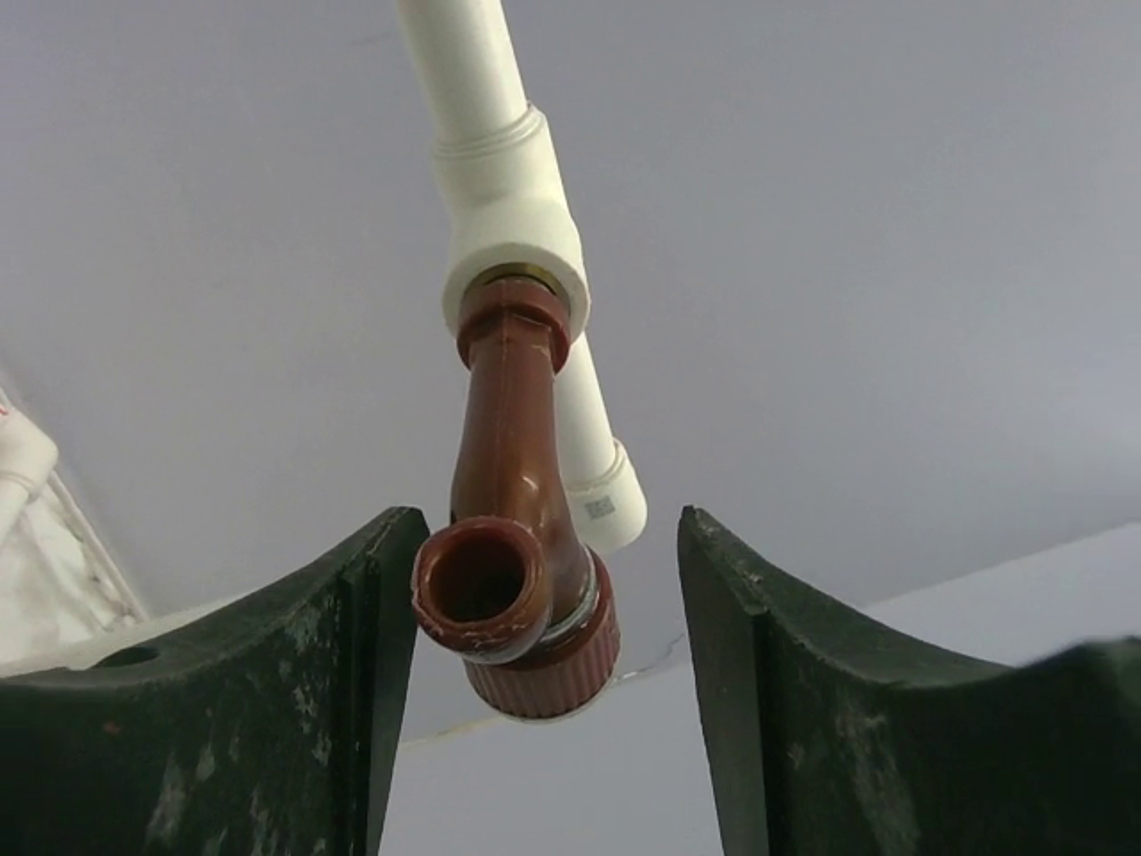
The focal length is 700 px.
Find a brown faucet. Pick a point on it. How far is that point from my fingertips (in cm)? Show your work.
Where the fingertips would meet: pixel (548, 524), depth: about 14.9 cm
Brown faucet: pixel (512, 596), depth: about 11.1 cm
Forward = object depth - fingertip depth = 11.1 - 14.9 = -3.8 cm
Right of the fingertips: about -0.4 cm
Down from the fingertips: about 0.6 cm
Total distance = sqrt(forward^2 + right^2 + down^2) = sqrt((-3.8)^2 + (-0.4)^2 + 0.6^2) = 3.9 cm
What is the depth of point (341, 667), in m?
0.096
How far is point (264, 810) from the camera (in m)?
0.073
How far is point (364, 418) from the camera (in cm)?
52.8
